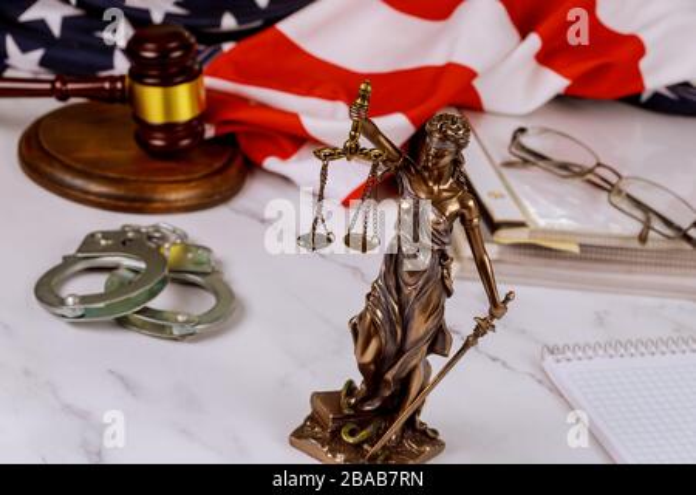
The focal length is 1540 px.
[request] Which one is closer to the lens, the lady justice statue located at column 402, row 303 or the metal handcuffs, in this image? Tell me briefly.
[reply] the lady justice statue
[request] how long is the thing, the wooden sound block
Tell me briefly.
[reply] Maybe 15.1 cm.
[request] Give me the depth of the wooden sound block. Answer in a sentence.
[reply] Its depth is about 103.7 cm.
